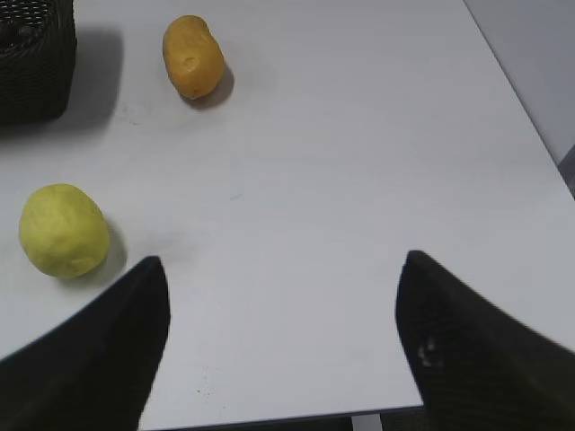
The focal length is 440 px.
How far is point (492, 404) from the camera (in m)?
0.07
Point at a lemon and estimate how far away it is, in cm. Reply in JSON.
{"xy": [63, 230], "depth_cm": 31.2}
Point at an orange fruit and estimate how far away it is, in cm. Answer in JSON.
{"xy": [193, 57], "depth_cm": 40.9}
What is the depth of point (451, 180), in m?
0.38
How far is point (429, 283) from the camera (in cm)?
10.1
